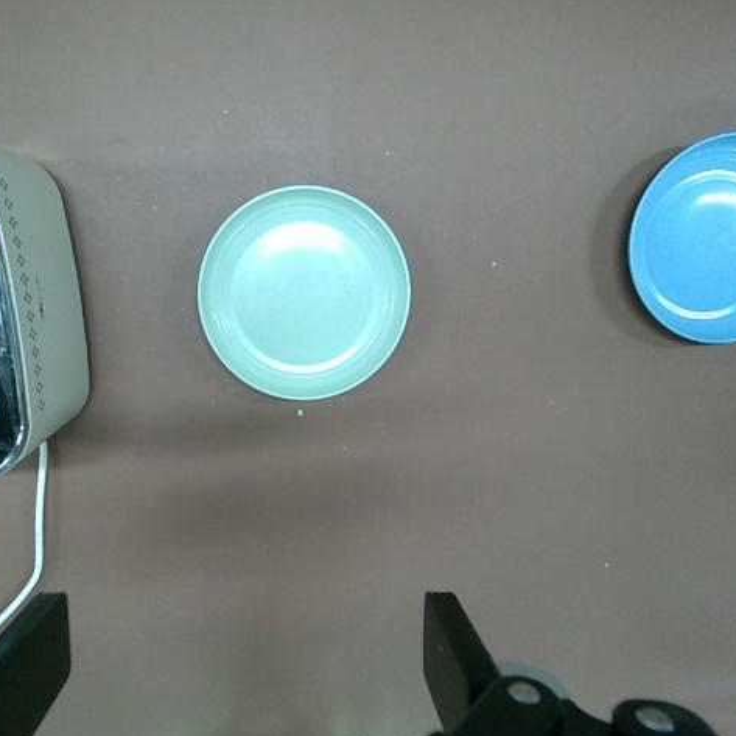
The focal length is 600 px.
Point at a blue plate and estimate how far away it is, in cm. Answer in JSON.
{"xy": [710, 237], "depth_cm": 58.5}
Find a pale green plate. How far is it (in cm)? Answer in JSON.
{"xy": [305, 293], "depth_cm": 58.0}
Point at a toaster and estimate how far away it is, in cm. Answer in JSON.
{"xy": [41, 308], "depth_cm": 45.6}
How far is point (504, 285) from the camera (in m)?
0.595
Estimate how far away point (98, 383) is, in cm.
59.3
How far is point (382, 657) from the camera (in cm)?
66.1
